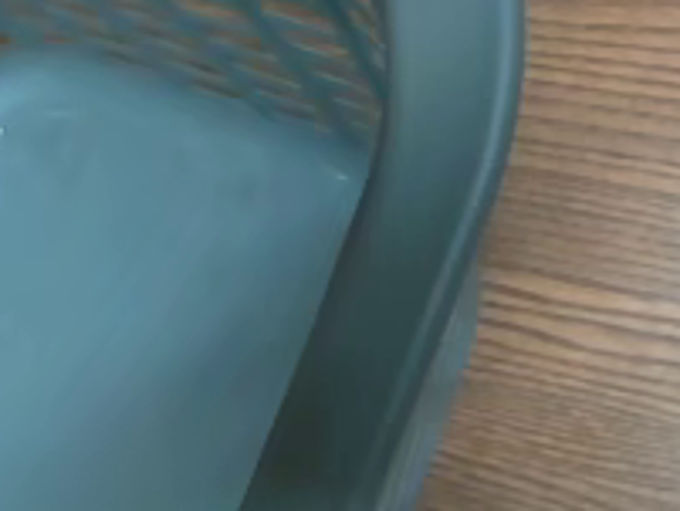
Say the depth of point x=641, y=367.
[1] 55.5cm
[2] 39.6cm
2
Tell me the distance between the camera and point x=28, y=32.
[1] 24.1cm
[2] 13.6cm
[3] 7.7cm
[4] 42.7cm
4
Does point x=624, y=279 lie beyond 22cm of the camera?
[1] Yes
[2] No
1
depth of point x=106, y=231
[1] 14.3cm
[2] 30.7cm
[3] 21.0cm
[4] 44.9cm
4
What depth does the camera see point x=624, y=28 at?
[1] 82.9cm
[2] 41.2cm
2
